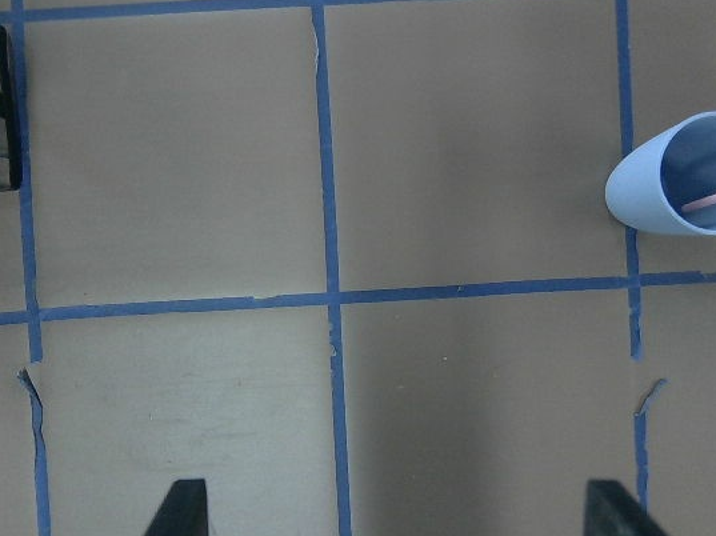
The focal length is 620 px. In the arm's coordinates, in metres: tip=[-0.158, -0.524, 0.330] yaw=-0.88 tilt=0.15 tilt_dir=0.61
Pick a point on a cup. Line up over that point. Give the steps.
Cup: at (711, 154)
Spot straight below the gripper: (358, 361)
Gap right in the image ≈ 0.250 m
Gap up in the image ≈ 0.147 m
Image right, in the arm's axes = (cos(yaw), sin(yaw)) = (cos(-0.88), sin(-0.88)) = (0.637, -0.771)
Image up, in the arm's axes = (-sin(yaw), cos(yaw)) = (0.771, 0.637)
Move = gap right × image right + gap up × image up = 0.250 × (0.637, -0.771) + 0.147 × (0.771, 0.637) = (0.273, -0.099) m
Target = tip + move = (-0.158, -0.524) + (0.273, -0.099) = (0.115, -0.623) m
Distance to move = √(0.273² + (-0.099)²) = 0.290 m
Lined up before the move (within 0.02 m)? 0.290 ≥ 0.02, so no
